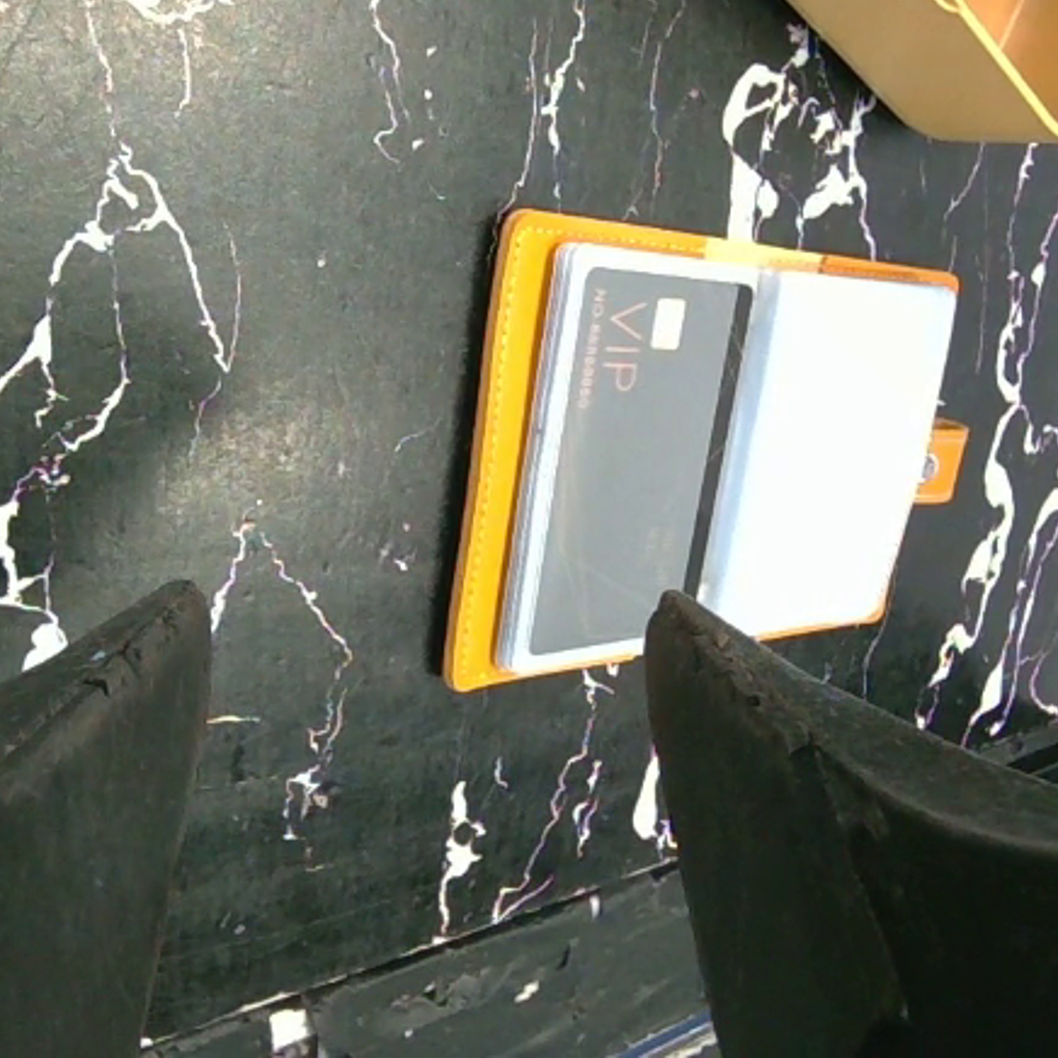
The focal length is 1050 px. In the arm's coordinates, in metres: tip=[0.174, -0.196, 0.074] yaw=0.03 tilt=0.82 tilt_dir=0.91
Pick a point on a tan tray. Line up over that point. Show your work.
Tan tray: pixel (1013, 15)
Where the gripper would land: (244, 504)
Gap right in the picture: about 0.215 m
Gap up in the picture: about 0.103 m
Picture right, in the arm's axes = (cos(yaw), sin(yaw)) = (cos(0.03), sin(0.03)) = (1.000, 0.030)
Picture up, in the arm's axes = (-sin(yaw), cos(yaw)) = (-0.030, 1.000)
Move = gap right * picture right + gap up * picture up = 0.215 * (1.000, 0.030) + 0.103 * (-0.030, 1.000) = (0.212, 0.109) m
Target = tip + move = (0.174, -0.196) + (0.212, 0.109) = (0.386, -0.087) m
Distance to move = sqrt(0.212^2 + 0.109^2) = 0.238 m
Lined up to begin with (within 0.02 m)? 0.238 >= 0.02, so no
